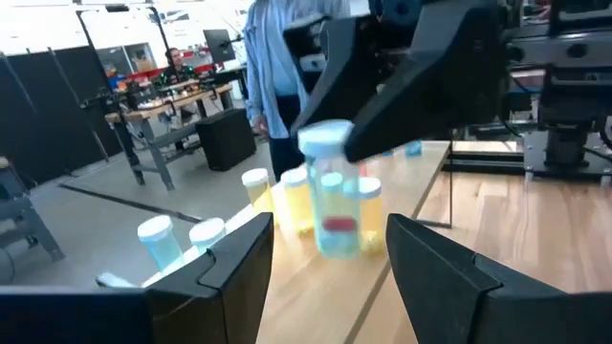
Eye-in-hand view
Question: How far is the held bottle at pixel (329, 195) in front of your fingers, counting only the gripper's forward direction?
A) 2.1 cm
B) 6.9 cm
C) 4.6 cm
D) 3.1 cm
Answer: D) 3.1 cm

